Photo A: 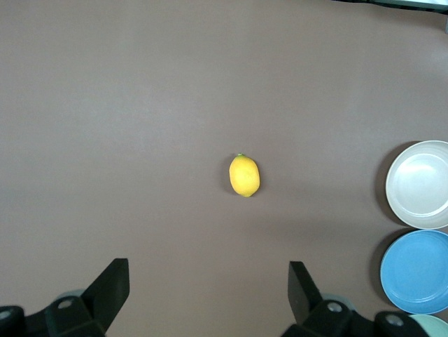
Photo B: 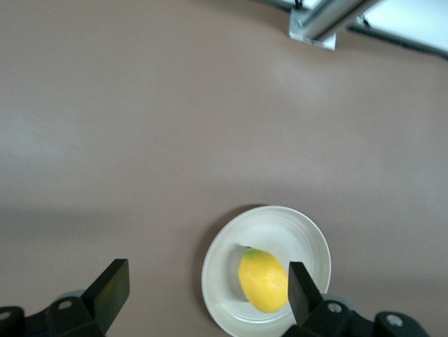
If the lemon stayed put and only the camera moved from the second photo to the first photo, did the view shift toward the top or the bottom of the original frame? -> the bottom
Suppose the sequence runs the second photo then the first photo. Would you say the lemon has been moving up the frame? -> yes
